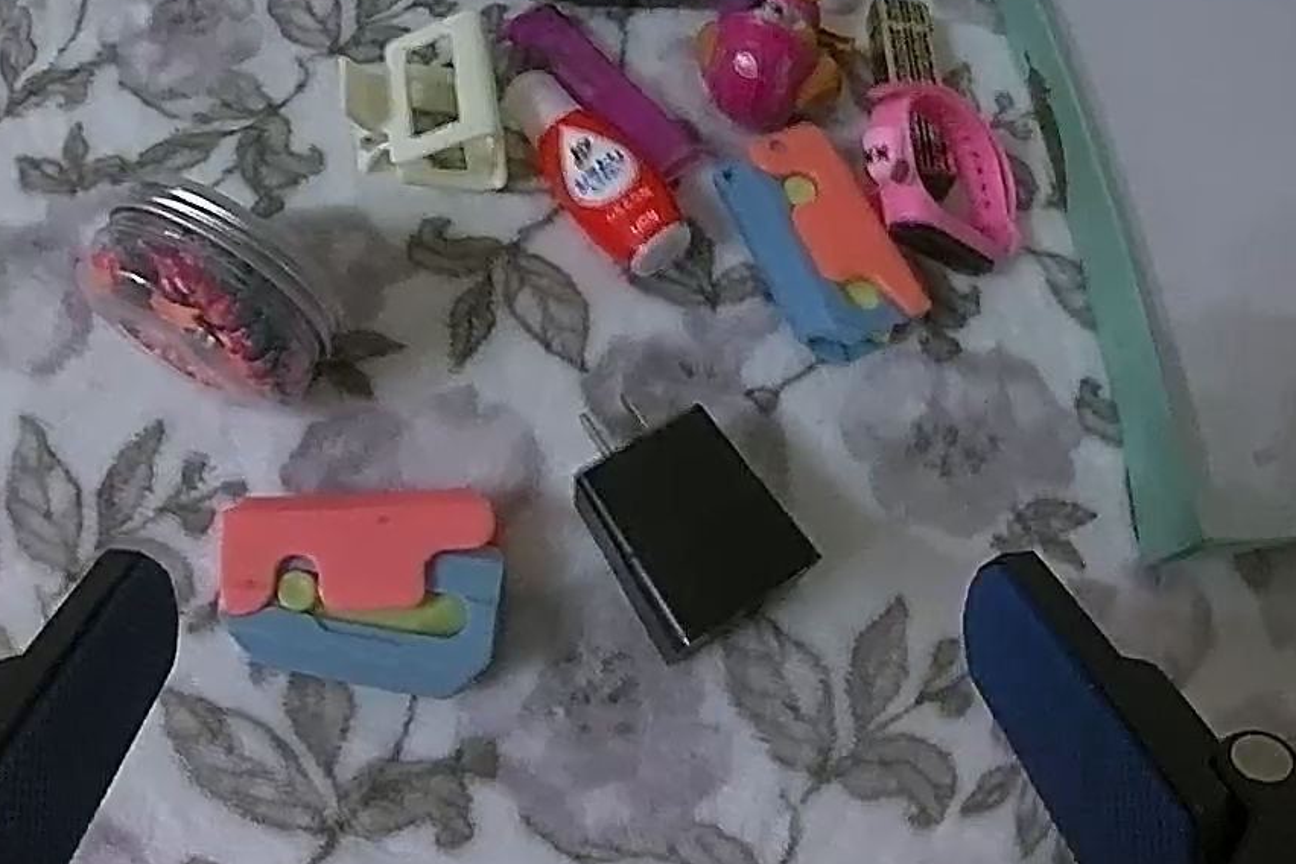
Q: Suppose the robot picks up the cream clip, then the black charger. Which way does its hand move between the picks, left or right?
1. left
2. right
A: 2
Q: Sliding the black charger toward the cream clip? Push it left or right, as the camera sees it?
1. right
2. left
A: 2
Q: In this photo, which edge of the red bottle at <609, 190> faces toward the pink watch: left or right?
1. left
2. right
A: 2
